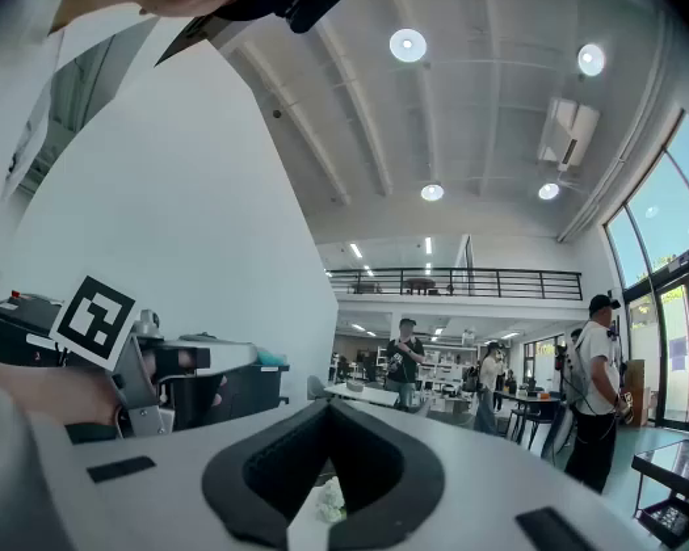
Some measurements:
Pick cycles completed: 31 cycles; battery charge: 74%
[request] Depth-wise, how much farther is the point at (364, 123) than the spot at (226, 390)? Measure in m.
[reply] 3.44 meters
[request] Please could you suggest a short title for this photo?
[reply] Gripper's View of a Busy Workspace
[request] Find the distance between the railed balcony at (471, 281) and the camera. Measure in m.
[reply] 4.82 meters
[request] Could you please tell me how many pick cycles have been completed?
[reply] 31 pick cycles have been completed.
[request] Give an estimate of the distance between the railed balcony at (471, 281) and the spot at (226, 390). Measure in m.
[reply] 5.66 meters
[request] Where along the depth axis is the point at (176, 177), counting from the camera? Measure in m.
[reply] 0.99 meters
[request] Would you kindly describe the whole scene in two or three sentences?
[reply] This is a wide, fisheye view of a bright, high-ceilinged workspace with round ceiling lights, tall windows on the right and a railed upper level at the back. Several people are standing around the room among tables and equipment. Dark gripper jaws are in the foreground, and a square black-and-white marker is on the left.
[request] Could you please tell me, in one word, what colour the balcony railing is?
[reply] Black
